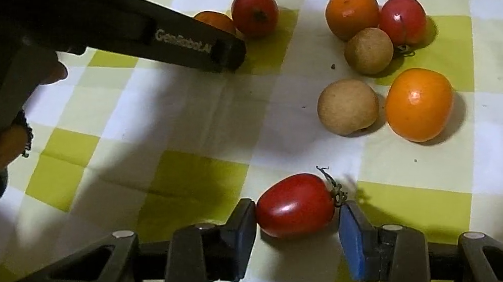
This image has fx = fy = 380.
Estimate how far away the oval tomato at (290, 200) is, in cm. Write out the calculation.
True span ≈ 2.3 cm
Endpoints: (282, 179), (305, 235)
Apparent span = √((305 − 282)² + (235 − 179)²) = 61 px
Depth = focal length × true span / apparent span = 380 × 2.3 / 61 = 14.3 cm
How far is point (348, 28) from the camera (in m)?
0.205
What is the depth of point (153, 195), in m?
0.193
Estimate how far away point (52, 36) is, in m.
0.102
